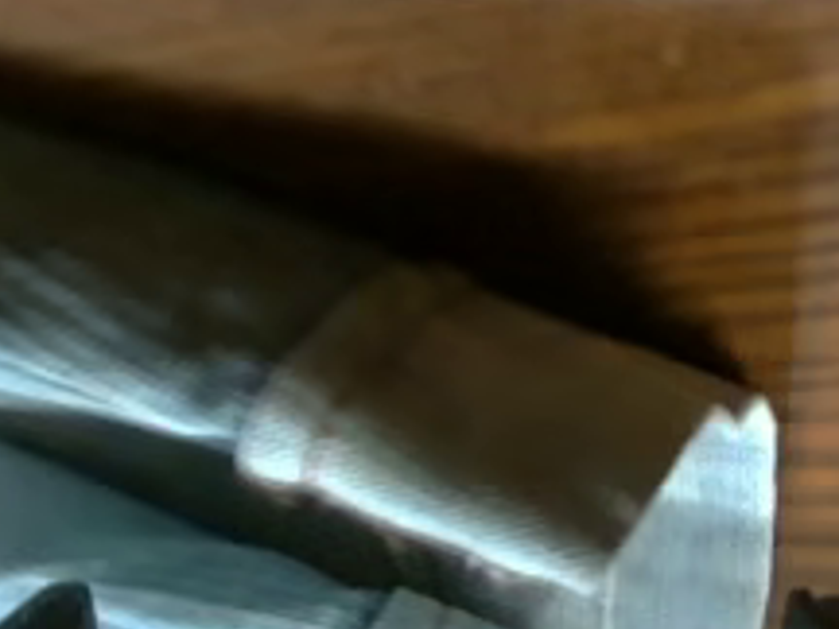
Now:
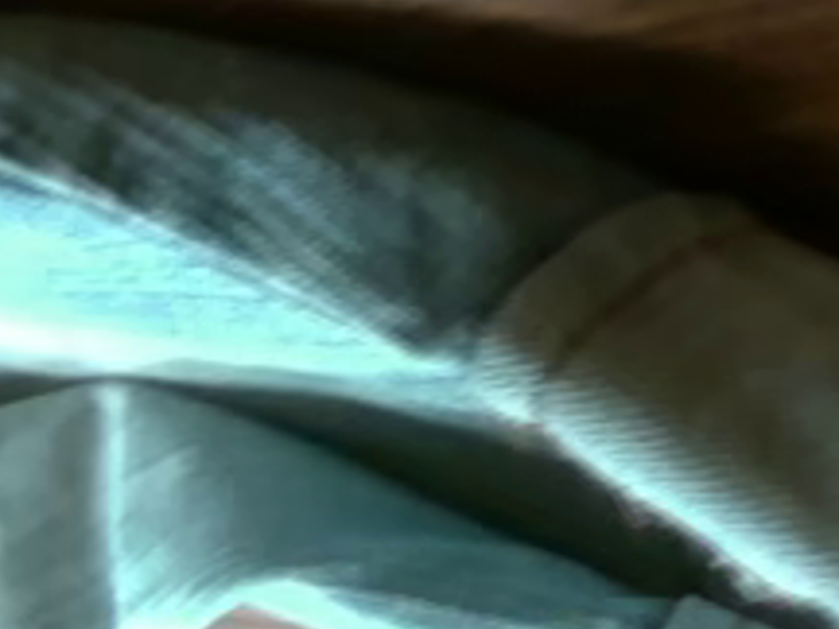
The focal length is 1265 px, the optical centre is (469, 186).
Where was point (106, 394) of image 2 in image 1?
out of view
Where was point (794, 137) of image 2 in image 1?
[472, 162]
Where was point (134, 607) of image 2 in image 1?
out of view
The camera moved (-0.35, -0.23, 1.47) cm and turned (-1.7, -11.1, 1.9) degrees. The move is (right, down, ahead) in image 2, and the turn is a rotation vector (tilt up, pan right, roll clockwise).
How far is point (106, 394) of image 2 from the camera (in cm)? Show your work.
Match in image 1: out of view, so can't triangulate
Estimated depth ≈ 18.4 cm
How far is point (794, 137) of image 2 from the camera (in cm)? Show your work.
Match in image 1: (472, 162)
Lens distortion: small
Without the rotation = (472, 162) rotated by (1.7, 11.1, -1.9) degrees = (719, 119)
Disparity in x = 719 − 794 = -75 px
Pixels from centre = 719 − 469 = 250 px
Depth = (focal length × move right − pixels from centre × move ahead) ÷ disparity = (1265 × (-0.35) − 250 × 1.47) ÷ (-75) = (-442.75 − 367.5) ÷ (-75) = -810.25 ÷ (-75) = 10.8 cm
